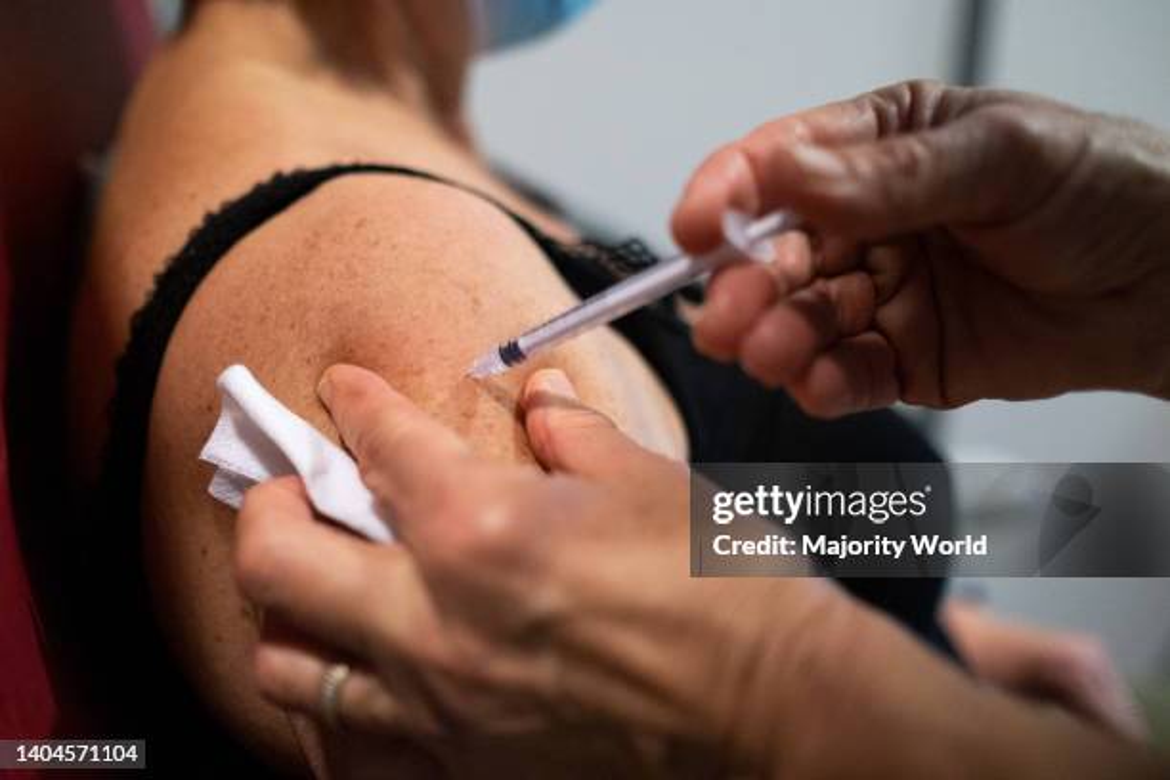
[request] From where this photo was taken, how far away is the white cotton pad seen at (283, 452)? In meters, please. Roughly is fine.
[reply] Approximately 0.34 meters
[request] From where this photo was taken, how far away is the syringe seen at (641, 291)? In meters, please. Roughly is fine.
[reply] Approximately 0.33 meters
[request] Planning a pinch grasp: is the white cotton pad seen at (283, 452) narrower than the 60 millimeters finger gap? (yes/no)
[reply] Yes
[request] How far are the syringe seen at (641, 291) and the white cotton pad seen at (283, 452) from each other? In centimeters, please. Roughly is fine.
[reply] Approximately 10 centimeters
